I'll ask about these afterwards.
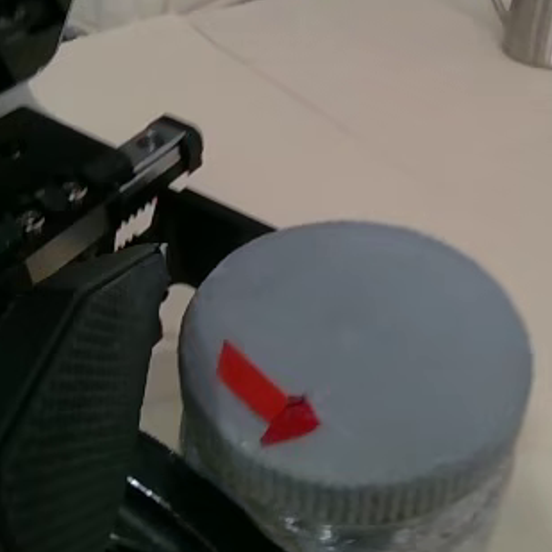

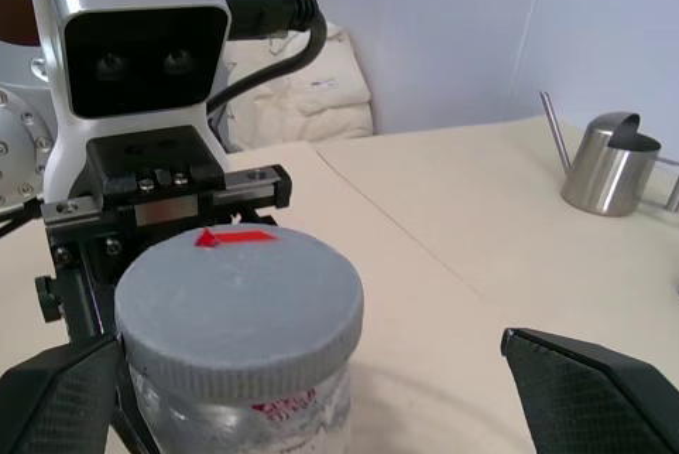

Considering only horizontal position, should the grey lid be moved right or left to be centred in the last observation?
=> right
